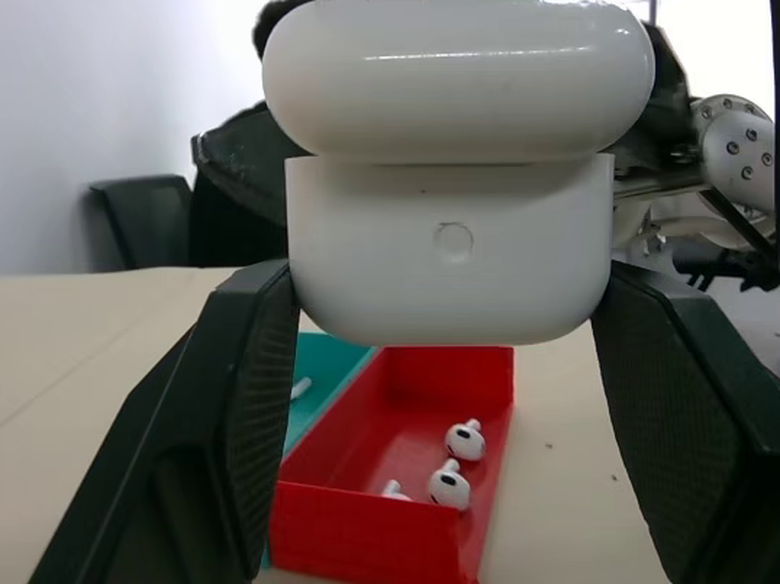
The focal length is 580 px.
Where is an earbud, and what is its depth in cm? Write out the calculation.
Location: (466, 442)
Endpoints: (445, 439), (483, 439)
Size in pixels = 483 - 445 = 38 px
Physical size ≈ 2.0 cm
Depth = focal length · physical size / size in pixels = 580 · 2.0 / 38 = 30.5 cm
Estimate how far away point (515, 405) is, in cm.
39.4
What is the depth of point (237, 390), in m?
0.06
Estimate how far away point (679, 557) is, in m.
0.07
